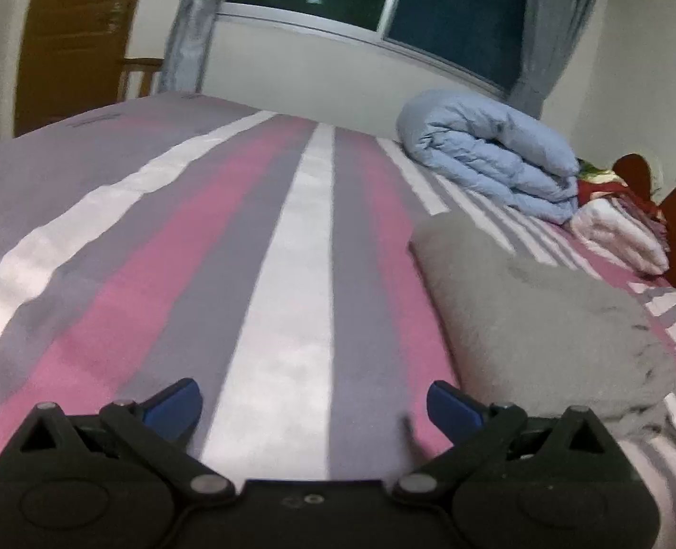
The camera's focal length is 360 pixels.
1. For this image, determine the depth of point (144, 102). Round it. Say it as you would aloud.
Seventy-eight centimetres.
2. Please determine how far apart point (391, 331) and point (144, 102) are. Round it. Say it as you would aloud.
Ninety-three centimetres.
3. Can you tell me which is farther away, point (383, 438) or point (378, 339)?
Point (378, 339).
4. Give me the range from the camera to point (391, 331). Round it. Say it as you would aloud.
Twenty-four centimetres.
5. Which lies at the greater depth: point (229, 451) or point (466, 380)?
Point (466, 380).
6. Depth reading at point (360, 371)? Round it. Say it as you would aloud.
Nineteen centimetres.
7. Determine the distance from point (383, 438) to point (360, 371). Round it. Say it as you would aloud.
Five centimetres.
